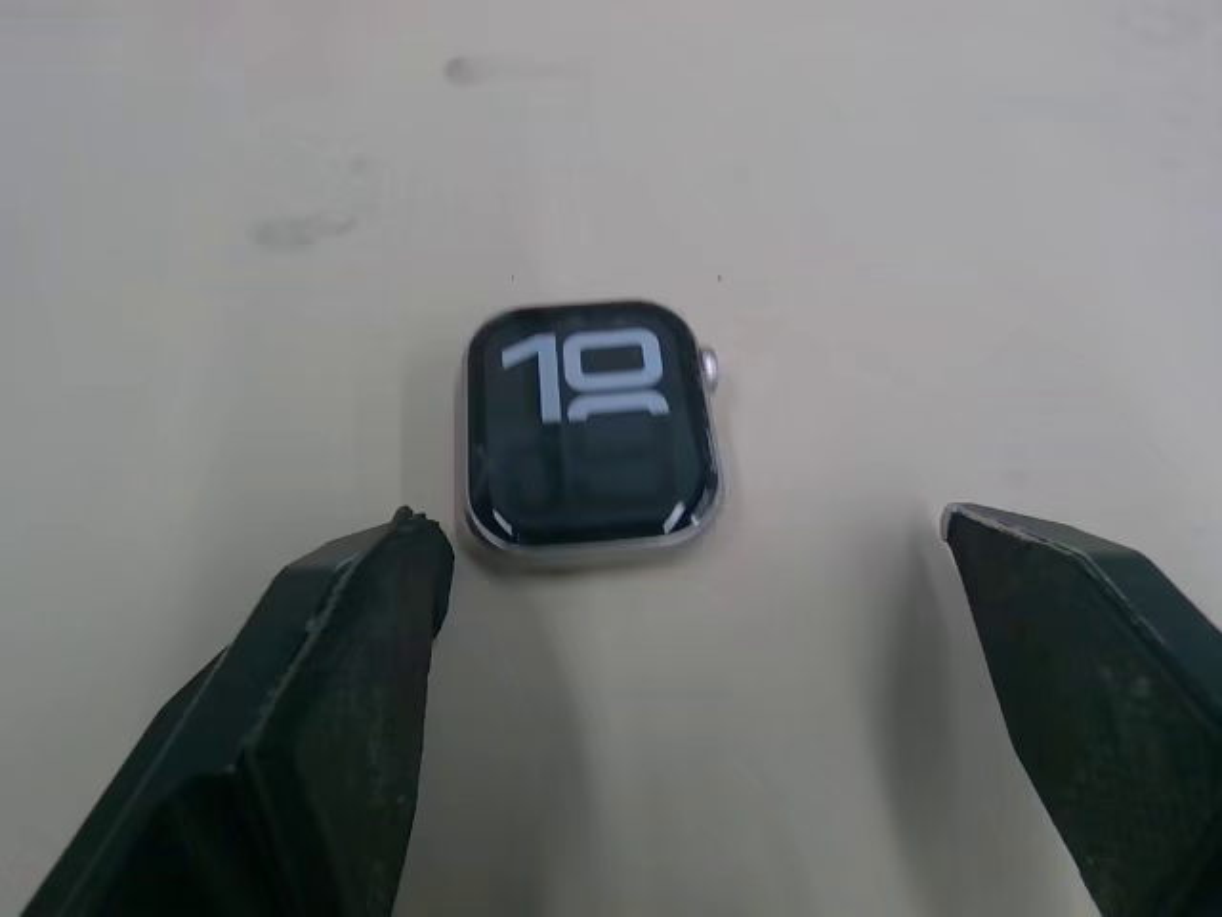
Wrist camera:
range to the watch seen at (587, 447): 10.1 centimetres
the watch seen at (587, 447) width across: 3.4 centimetres
